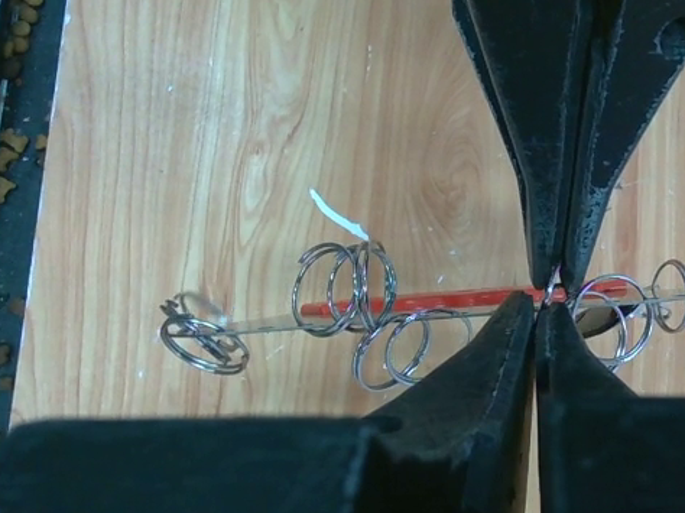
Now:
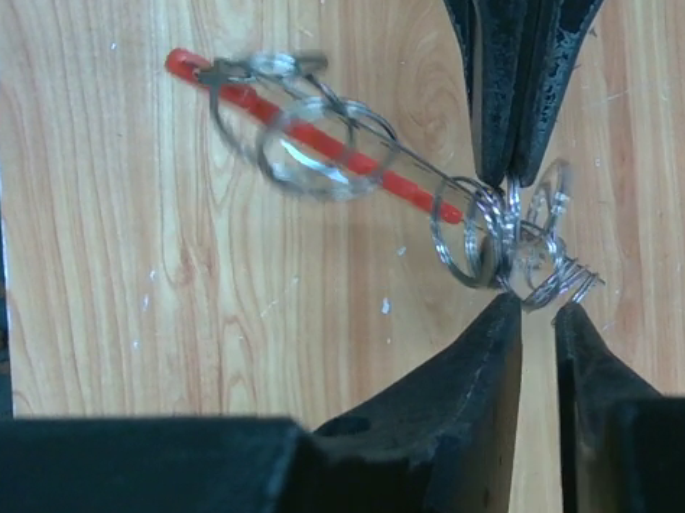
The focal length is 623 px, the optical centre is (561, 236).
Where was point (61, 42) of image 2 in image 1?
[122, 79]
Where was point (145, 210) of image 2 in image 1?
[172, 244]
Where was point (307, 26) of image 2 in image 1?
[350, 89]
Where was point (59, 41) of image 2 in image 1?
[121, 78]
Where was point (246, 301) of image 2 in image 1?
[254, 343]
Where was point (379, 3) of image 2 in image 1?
[420, 76]
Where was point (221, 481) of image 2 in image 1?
on the gripper
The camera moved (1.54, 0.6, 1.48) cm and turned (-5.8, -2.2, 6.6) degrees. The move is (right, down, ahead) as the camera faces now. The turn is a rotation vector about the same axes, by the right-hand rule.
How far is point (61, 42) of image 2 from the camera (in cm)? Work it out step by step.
Same point in image 1: (122, 79)
Lens distortion: too large to triangulate
Depth by eye ≈ 23.8 cm
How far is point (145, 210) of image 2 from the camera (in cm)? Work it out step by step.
Same point in image 1: (172, 244)
Lens distortion: small
Without the rotation = (172, 244) rotated by (5.8, 2.2, -6.6) degrees = (204, 224)
Disparity in x = 204 - 145 = 59 px
Pixels from centre = 204 - 561 = -357 px
Depth = (focal length × move right - pixels from centre × move ahead) / disparity = (623 × 1.54 - (-357) × 1.48) / 59 = (959.42 - (-528.36)) / 59 = 1487.78 / 59 = 25.2 cm
